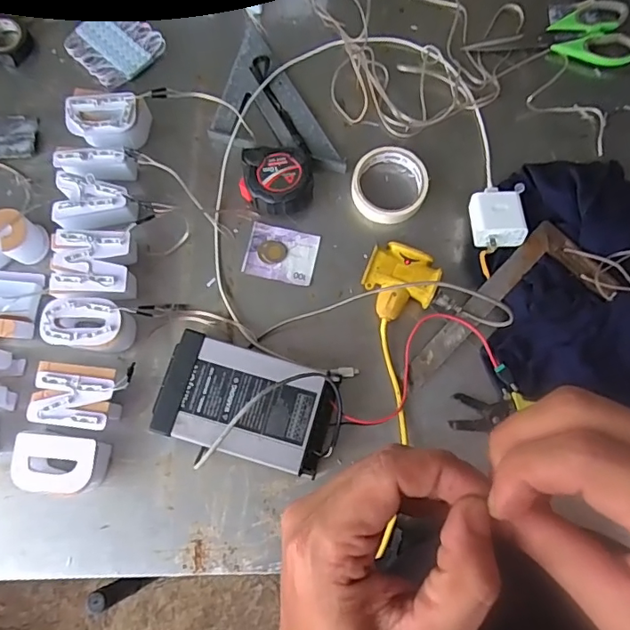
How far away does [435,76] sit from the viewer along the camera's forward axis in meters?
0.665

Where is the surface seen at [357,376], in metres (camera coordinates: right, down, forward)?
(0.048, 0.070, 0.580)

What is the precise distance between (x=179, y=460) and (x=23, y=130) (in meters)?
0.460

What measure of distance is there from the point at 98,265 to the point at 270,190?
0.212 m

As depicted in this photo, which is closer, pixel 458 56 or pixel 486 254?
pixel 486 254

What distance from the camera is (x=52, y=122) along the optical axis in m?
0.654

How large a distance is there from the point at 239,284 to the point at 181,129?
22.5 centimetres

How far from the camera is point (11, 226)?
578mm

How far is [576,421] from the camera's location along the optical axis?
17.7 centimetres

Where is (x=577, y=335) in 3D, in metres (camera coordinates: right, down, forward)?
(0.284, 0.022, 0.554)

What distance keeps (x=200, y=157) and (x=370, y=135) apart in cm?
22.1

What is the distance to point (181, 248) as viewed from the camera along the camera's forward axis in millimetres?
624

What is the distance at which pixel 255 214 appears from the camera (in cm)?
62.6

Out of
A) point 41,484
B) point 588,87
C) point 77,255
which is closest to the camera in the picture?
point 41,484

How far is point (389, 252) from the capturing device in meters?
0.576

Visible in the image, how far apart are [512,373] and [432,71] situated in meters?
0.399

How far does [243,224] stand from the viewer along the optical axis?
624 millimetres

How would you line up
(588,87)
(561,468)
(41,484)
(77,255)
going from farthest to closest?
1. (588,87)
2. (77,255)
3. (41,484)
4. (561,468)

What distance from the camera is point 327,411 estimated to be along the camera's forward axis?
56.5 centimetres

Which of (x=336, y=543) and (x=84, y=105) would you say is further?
(x=84, y=105)

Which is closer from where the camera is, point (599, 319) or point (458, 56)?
point (599, 319)

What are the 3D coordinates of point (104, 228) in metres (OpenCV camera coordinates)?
(-0.240, -0.099, 0.582)

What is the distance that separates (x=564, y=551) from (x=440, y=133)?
0.570 m
